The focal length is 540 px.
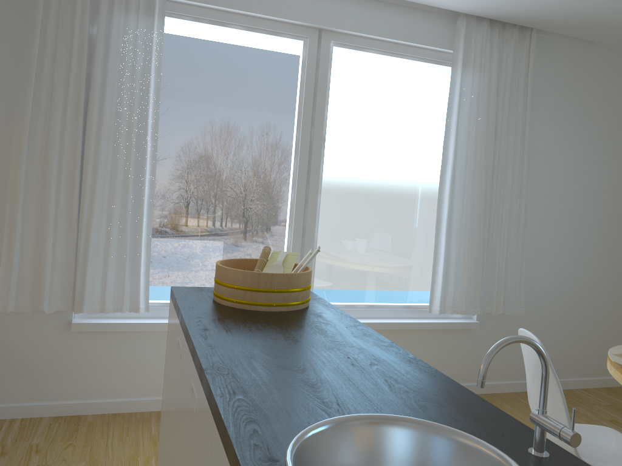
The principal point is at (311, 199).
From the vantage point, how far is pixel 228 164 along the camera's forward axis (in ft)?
11.2

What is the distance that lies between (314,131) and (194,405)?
7.92ft

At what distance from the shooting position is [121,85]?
3021 millimetres

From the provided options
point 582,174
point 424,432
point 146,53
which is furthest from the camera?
point 582,174

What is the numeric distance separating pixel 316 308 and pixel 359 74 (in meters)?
2.09

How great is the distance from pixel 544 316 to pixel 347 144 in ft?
6.79

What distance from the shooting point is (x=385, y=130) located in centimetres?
375

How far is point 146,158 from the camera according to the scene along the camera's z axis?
3085 mm

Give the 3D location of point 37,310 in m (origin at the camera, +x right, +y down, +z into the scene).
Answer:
(-1.53, 0.63, 3.01)

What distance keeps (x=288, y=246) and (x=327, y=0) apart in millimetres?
1616

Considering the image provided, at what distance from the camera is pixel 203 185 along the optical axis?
336 cm

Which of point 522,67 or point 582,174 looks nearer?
point 522,67

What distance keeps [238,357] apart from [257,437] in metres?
0.44

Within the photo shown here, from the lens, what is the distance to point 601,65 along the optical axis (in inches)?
167

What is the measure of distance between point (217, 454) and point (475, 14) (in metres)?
3.48

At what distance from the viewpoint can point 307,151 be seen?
354 centimetres

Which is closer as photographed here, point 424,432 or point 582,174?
point 424,432

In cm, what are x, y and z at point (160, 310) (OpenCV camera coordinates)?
(-92, 68, 328)

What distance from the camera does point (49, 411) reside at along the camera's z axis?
3036mm

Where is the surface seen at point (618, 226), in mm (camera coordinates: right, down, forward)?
(2492, 223, 4355)

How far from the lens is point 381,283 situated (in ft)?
12.4

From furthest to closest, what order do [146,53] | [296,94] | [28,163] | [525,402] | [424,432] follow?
[525,402] > [296,94] > [146,53] > [28,163] > [424,432]

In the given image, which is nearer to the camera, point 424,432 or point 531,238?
point 424,432
